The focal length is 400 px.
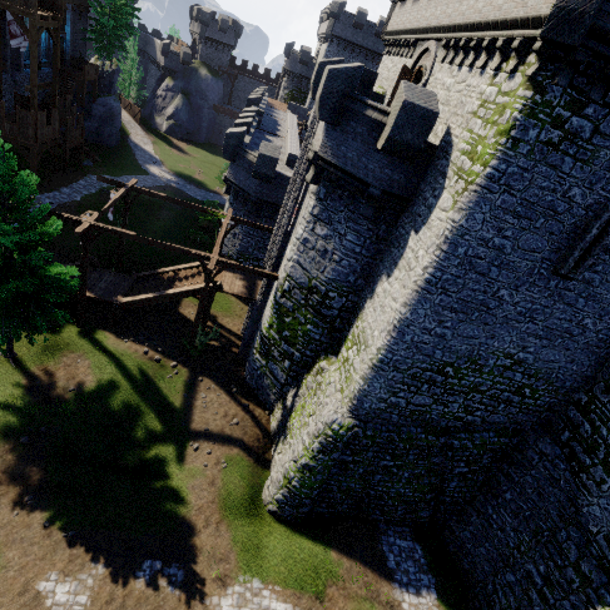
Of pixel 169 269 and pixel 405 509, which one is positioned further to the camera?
pixel 169 269

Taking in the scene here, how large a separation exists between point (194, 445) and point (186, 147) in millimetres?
51295

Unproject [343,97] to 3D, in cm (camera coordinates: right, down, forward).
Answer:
(146, -793, 1500)

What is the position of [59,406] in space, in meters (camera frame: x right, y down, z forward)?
(-11.32, 4.64, 18.39)

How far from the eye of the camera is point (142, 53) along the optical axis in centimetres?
6792

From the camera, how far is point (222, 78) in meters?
64.6

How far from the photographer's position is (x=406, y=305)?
14.0 metres

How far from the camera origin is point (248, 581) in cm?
1544

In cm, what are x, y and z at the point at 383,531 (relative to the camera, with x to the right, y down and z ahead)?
(353, 1016, 1849)

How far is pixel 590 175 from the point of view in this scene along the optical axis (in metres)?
11.4

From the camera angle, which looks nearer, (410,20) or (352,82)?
(352,82)

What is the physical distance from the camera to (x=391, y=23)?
80.8 ft

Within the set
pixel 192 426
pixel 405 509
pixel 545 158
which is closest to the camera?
pixel 545 158

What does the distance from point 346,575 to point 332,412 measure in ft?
21.1

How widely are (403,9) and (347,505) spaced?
26.6 metres

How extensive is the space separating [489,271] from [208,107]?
6108 centimetres

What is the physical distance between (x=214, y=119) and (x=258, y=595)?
63818mm

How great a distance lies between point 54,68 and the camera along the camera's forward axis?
27.5m

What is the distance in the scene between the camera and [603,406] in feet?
49.4

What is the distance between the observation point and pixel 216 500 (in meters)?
17.6

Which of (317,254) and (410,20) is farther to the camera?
(410,20)

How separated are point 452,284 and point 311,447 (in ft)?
28.6

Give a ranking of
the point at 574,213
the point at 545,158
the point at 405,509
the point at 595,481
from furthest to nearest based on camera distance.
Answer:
1. the point at 405,509
2. the point at 595,481
3. the point at 574,213
4. the point at 545,158
